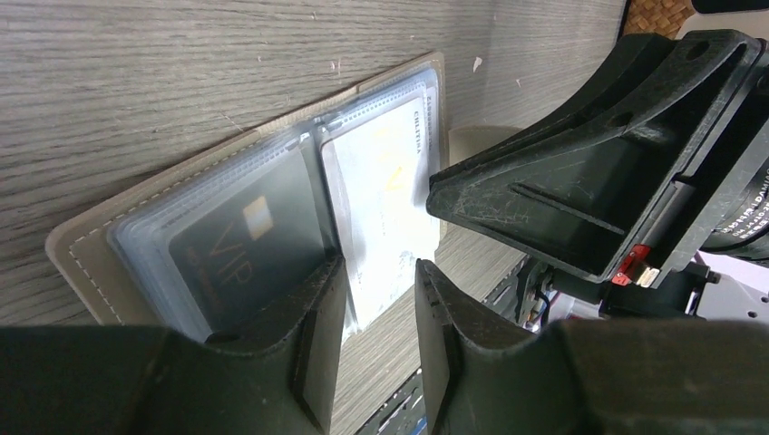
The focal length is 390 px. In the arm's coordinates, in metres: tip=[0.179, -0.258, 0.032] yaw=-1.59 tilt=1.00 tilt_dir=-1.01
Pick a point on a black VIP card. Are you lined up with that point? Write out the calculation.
Black VIP card: pixel (247, 251)
Going straight down, the gripper lands at: (345, 254)
Gap right in the picture ≈ -0.042 m
Gap up in the picture ≈ 0.017 m
Picture right, in the arm's axes = (cos(yaw), sin(yaw)) = (cos(-1.59), sin(-1.59)) = (-0.019, -1.000)
Picture up, in the arm's axes = (-sin(yaw), cos(yaw)) = (1.000, -0.019)
Move = gap right × picture right + gap up × picture up = -0.042 × (-0.019, -1.000) + 0.017 × (1.000, -0.019) = (0.018, 0.042) m
Goal = tip + move = (0.179, -0.258) + (0.018, 0.042) = (0.197, -0.216) m
Distance to move = √(0.018² + 0.042²) = 0.046 m
Lined up (within 0.02 m)? 0.046 ≥ 0.02, so no
